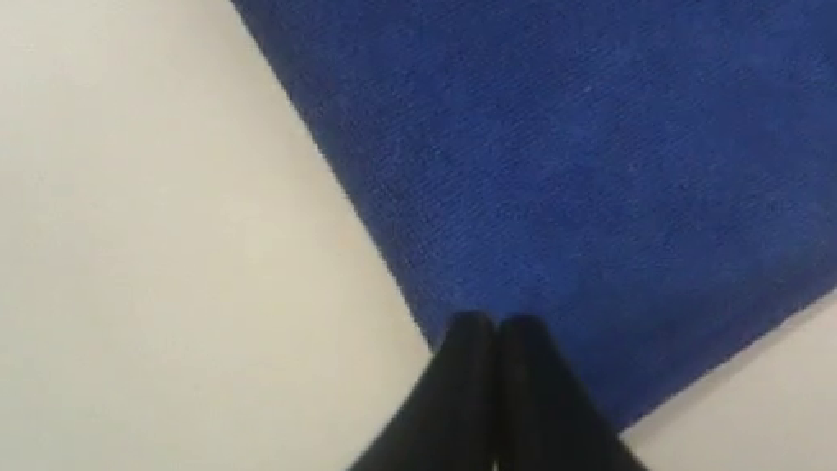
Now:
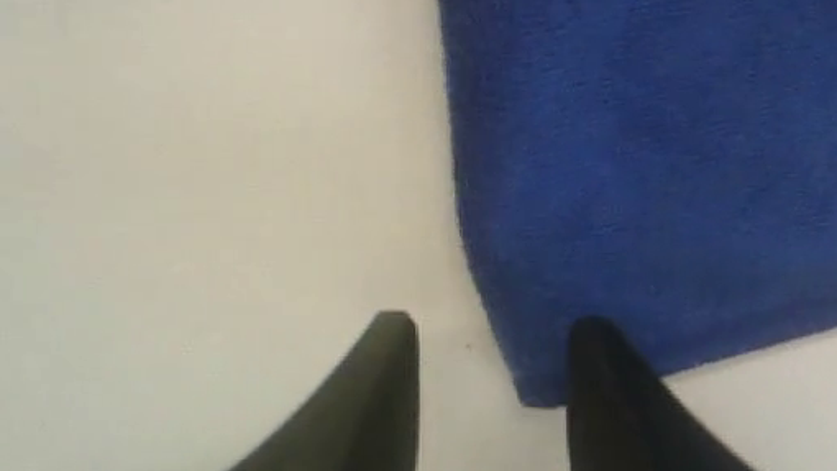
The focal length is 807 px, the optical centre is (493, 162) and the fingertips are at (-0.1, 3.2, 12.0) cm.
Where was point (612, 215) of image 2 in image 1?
[558, 298]
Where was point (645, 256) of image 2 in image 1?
[598, 321]
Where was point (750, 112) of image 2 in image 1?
[635, 174]
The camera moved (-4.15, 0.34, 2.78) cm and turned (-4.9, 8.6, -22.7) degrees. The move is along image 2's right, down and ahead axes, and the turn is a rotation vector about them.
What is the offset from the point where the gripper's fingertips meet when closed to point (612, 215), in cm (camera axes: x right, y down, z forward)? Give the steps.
In image 1: (558, 298)
Lens distortion: small
With the camera's turn undone = (558, 298) rotated by (4.9, -8.6, 22.7) degrees = (396, 221)
Disparity in x = 396 - 612 = -216 px
Pixels from centre = 396 - 493 = -97 px
Depth = (focal length · move right - pixels from centre · move ahead) / disparity = (807 · (-4.15) - (-97) · 2.78) / (-216) = (-3349.05 - (-269.66)) / (-216) = -3079.39 / (-216) = 14.3 cm
Right of the camera = (x - centre x) · depth / focal length = (612 - 493) · 14.3 / 807 = 2.1 cm
Down from the camera = (y - centre y) · depth / focal length = (215 - 162) · 14.3 / 807 = 0.9 cm
From the fingertips = (right, down, depth) - fingertips = (2.1, 0.9, 14.3) - (-0.1, 3.2, 12.0) = (2.2, -2.3, 2.3) cm
Between the fingers? no
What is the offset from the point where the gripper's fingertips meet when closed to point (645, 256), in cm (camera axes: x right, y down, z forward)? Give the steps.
In image 1: (598, 321)
Lens distortion: small
With the camera's turn undone = (598, 321) rotated by (4.9, -8.6, 22.7) degrees = (424, 256)
Disparity in x = 424 - 645 = -221 px
Pixels from centre = 424 - 493 = -69 px
Depth = (focal length · move right - pixels from centre · move ahead) / disparity = (807 · (-4.15) - (-69) · 2.78) / (-221) = (-3349.05 - (-191.82)) / (-221) = -3157.23 / (-221) = 14.3 cm
Right of the camera = (x - centre x) · depth / focal length = (645 - 493) · 14.3 / 807 = 2.7 cm
Down from the camera = (y - centre y) · depth / focal length = (256 - 162) · 14.3 / 807 = 1.7 cm
From the fingertips = (right, down, depth) - fingertips = (2.7, 1.7, 14.3) - (-0.1, 3.2, 12.0) = (2.8, -1.5, 2.3) cm
Between the fingers? no
